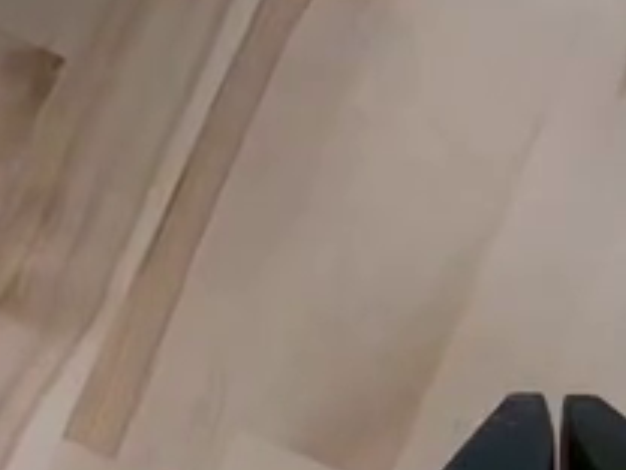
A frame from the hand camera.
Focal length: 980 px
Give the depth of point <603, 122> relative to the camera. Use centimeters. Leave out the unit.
26.8
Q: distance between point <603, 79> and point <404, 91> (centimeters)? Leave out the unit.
5.7
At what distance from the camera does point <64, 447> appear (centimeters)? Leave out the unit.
28.4
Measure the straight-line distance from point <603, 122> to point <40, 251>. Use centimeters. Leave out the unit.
16.3
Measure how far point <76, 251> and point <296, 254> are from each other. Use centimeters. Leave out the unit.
6.2
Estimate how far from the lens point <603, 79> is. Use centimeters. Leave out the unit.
26.9
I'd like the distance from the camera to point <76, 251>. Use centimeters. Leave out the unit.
28.9
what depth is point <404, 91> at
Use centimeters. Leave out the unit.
27.8
